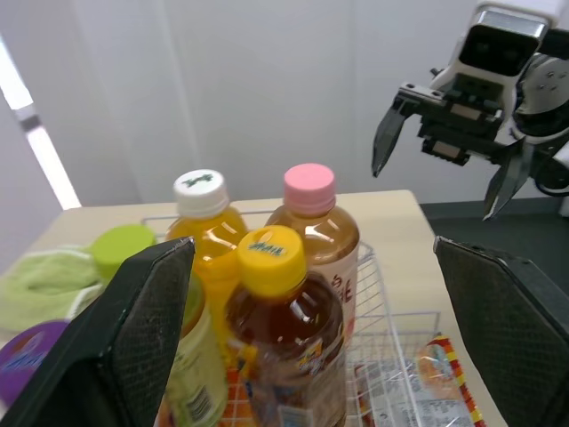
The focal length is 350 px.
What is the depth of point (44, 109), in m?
0.825
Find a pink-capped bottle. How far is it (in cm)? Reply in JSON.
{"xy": [329, 231], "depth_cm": 22.3}
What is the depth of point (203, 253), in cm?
21.9
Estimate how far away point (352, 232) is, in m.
0.229
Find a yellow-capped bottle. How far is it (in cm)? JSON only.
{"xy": [285, 319], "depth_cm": 16.4}
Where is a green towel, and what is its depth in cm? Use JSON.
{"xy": [52, 284], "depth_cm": 50.3}
